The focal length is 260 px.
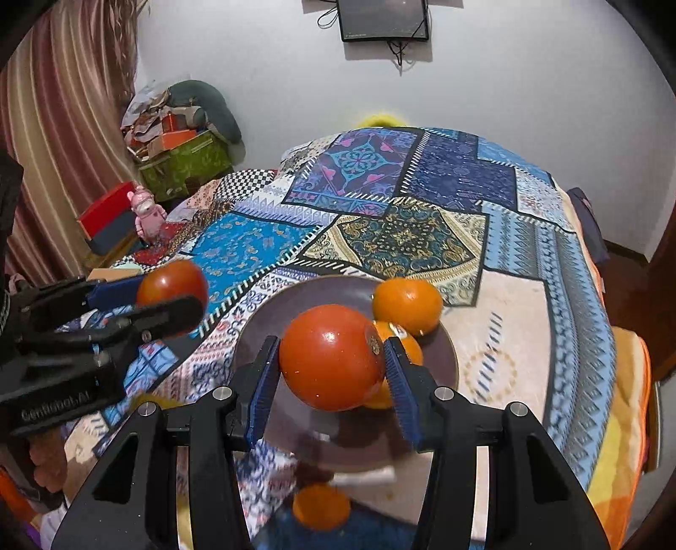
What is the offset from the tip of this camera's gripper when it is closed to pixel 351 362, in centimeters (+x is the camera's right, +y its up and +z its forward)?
(0.7, 0.6, -3.5)

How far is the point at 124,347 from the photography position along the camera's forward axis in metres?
0.08

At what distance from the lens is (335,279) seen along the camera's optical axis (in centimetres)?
28.2

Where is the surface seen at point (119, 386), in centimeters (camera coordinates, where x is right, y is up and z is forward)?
(-7.5, -3.7, 6.4)

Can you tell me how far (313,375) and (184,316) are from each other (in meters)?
0.07

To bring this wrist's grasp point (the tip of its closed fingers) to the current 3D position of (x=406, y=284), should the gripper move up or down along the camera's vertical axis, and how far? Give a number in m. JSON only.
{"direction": "up", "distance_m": 0.034}

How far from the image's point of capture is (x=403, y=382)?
0.08m

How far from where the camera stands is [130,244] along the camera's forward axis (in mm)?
791

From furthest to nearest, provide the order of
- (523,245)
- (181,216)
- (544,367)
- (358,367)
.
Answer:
(181,216)
(523,245)
(544,367)
(358,367)

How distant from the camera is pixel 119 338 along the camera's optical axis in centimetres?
7.9

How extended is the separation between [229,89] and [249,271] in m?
1.50

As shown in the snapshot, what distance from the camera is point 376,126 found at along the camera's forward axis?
1.15 metres

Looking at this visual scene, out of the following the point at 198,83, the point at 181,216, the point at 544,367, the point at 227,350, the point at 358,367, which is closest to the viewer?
the point at 358,367

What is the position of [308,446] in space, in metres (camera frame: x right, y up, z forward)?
(-0.016, -0.119, 0.161)

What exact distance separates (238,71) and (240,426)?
168.1 cm

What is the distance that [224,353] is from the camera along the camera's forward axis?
0.24 metres

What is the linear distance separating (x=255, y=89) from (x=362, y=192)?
1.27m

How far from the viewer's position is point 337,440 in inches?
6.69

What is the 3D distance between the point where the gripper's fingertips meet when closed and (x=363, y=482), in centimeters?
11.5

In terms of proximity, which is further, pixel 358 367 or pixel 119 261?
pixel 119 261

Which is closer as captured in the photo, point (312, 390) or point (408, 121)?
point (312, 390)

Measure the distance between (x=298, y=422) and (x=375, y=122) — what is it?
1.35m

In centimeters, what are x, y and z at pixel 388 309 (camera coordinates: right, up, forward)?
(4.8, -2.4, 21.5)

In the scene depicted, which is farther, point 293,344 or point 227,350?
point 227,350

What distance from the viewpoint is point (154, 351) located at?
23.7cm

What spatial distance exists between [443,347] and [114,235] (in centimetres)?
108.9

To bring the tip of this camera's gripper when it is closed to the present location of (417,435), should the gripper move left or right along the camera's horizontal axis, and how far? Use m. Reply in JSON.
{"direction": "right", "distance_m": 0.023}
